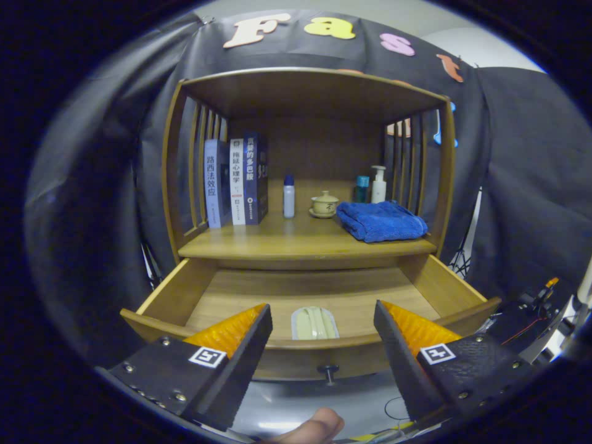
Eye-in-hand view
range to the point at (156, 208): 57 cm
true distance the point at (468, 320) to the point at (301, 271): 39 cm
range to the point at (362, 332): 27 cm
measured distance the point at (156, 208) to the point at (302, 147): 55 cm
